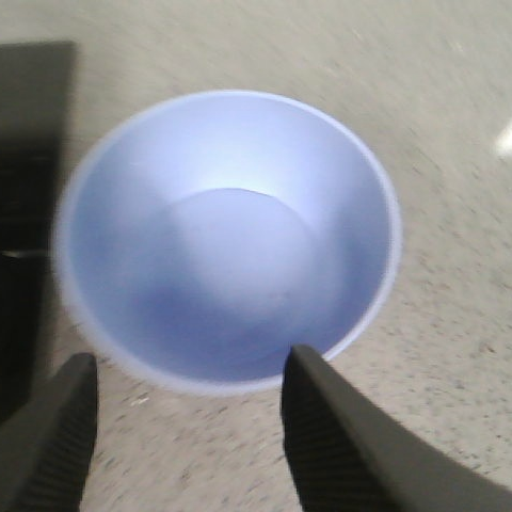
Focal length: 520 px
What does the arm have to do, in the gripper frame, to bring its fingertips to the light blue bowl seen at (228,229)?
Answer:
22 mm to the right, 26 mm down and 184 mm forward
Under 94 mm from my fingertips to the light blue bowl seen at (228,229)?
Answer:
No
